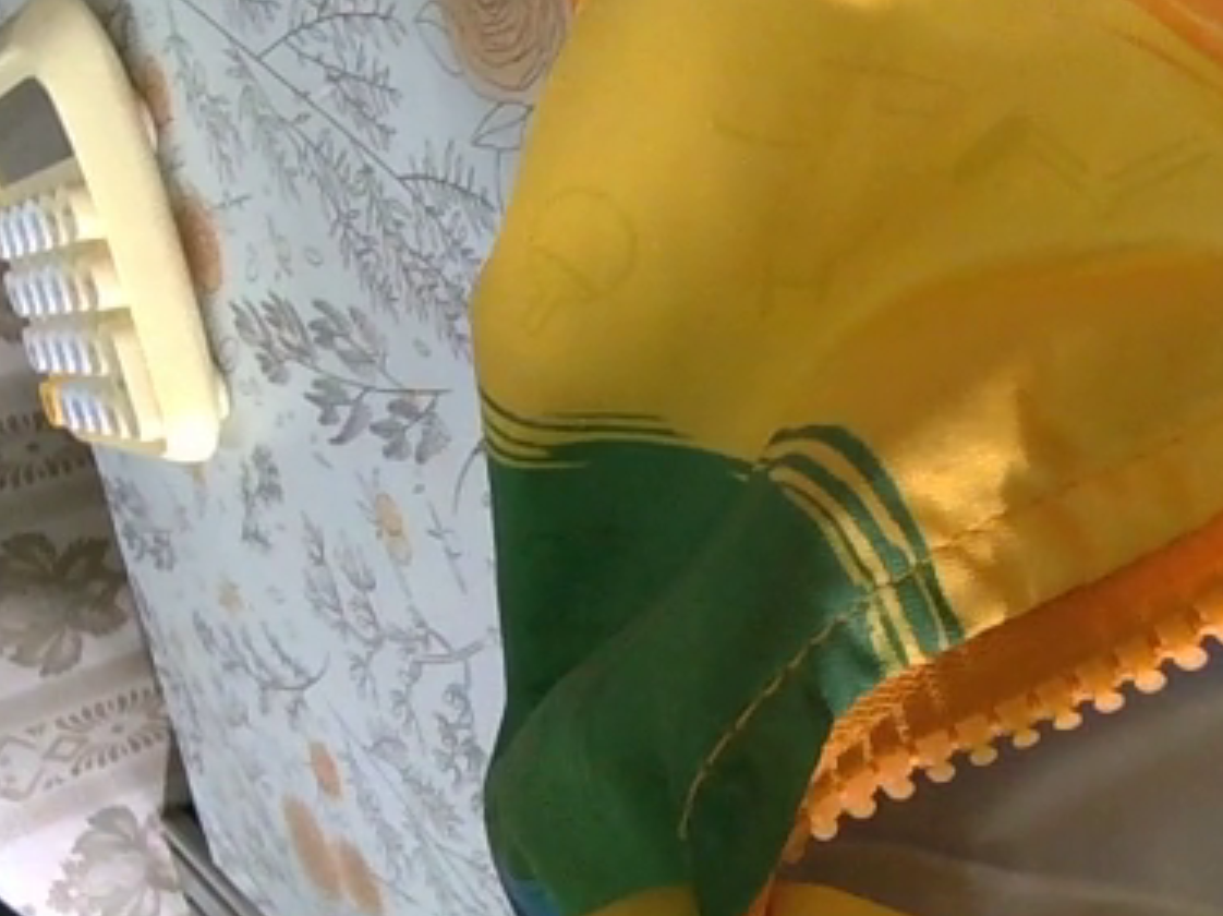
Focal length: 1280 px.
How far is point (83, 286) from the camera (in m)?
0.345
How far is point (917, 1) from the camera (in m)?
0.109
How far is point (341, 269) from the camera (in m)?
0.279
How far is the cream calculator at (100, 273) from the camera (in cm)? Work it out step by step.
True span ≈ 12.0 cm
Edge pixels: (16, 17), (160, 455)
Span in the image = √((160 − 16)² + (455 − 17)²) = 461 px
Distance = focal length × true span / span in the image = 1280 × 12.0 / 461 = 33.3 cm
